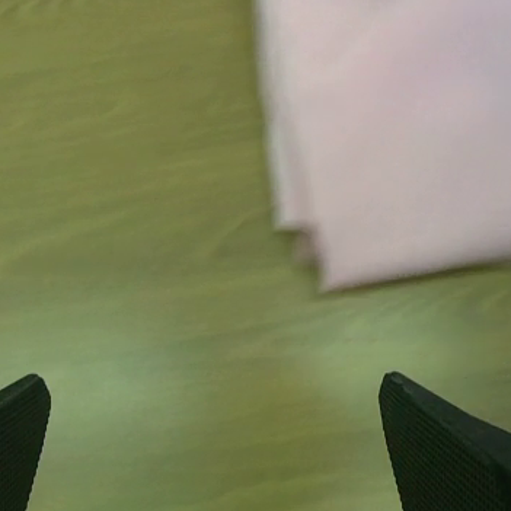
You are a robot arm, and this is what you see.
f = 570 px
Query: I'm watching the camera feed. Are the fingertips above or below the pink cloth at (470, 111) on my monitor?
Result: Below
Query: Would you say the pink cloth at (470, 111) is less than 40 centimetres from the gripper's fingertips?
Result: Yes
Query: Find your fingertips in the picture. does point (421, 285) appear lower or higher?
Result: Higher
